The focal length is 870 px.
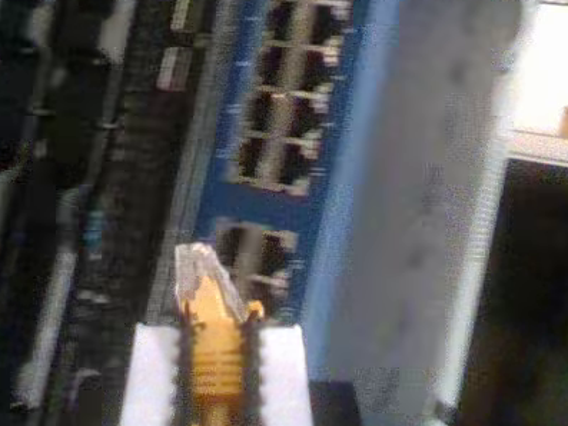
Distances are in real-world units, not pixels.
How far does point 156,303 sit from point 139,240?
0.063 ft

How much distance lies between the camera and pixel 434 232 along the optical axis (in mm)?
382

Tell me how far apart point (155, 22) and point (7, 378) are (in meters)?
0.12

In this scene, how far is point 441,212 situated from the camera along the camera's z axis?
38.7cm

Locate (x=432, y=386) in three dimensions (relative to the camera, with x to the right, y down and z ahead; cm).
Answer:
(7.4, 8.7, 45.1)

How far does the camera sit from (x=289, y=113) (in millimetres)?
254

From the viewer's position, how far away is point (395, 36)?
0.27 meters

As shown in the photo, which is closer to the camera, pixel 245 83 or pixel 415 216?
pixel 245 83

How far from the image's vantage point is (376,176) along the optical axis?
0.925 ft

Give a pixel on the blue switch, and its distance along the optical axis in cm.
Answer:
(331, 33), 25.1 cm

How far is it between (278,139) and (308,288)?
4.4 cm

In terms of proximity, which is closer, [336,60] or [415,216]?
[336,60]

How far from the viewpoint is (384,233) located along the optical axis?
30.6 cm

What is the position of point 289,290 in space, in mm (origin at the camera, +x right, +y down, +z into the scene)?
(2, 22, 252)

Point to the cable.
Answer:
(216,355)

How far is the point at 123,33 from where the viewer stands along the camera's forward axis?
0.26 metres

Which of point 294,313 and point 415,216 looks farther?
point 415,216

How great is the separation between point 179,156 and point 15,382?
86 mm

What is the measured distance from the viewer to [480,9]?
385mm
